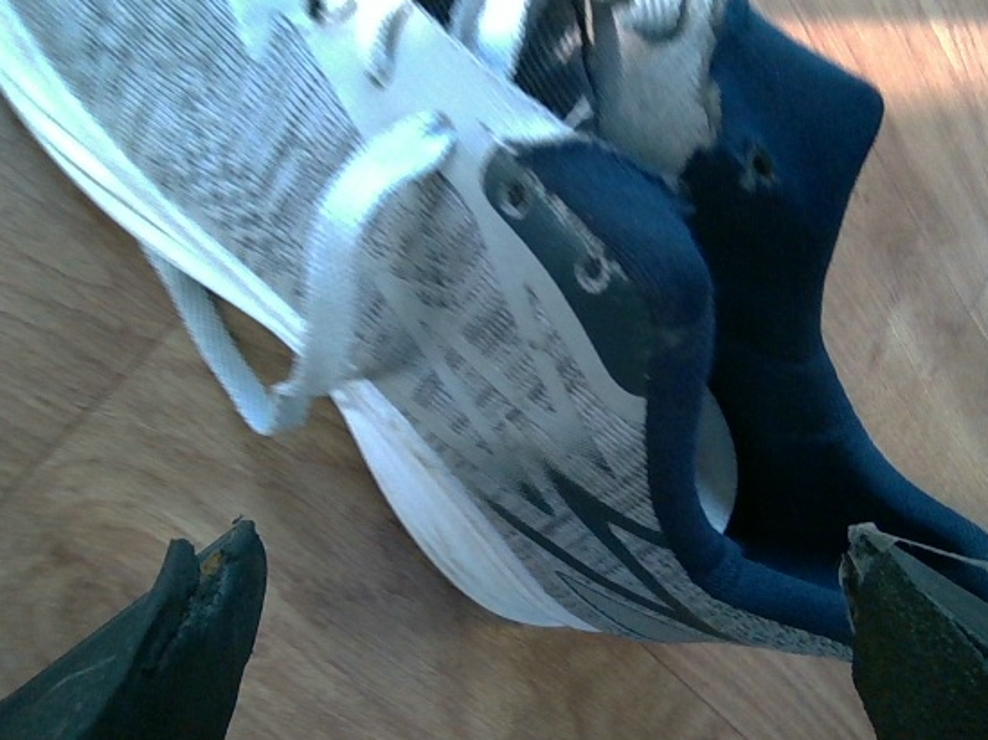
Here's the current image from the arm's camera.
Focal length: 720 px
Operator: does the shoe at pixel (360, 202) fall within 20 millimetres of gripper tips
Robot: no
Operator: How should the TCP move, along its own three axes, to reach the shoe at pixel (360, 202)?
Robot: left: 24 millimetres, up: 46 millimetres and forward: 11 millimetres
